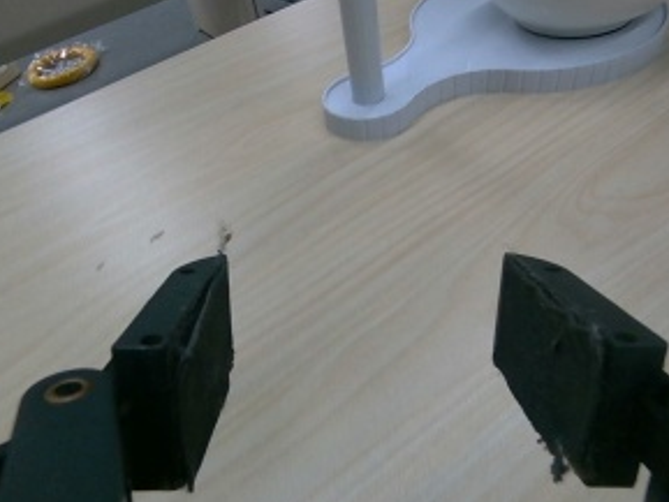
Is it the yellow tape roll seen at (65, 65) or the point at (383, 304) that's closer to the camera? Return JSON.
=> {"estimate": "point at (383, 304)"}
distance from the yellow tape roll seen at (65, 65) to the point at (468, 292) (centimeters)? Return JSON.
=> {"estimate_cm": 206.7}
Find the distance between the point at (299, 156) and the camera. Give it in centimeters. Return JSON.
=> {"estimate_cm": 31.2}
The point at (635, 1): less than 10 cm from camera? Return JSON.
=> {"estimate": false}
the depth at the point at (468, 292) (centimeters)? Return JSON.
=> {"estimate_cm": 22.1}
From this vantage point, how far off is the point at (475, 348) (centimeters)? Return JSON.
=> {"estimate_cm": 20.2}
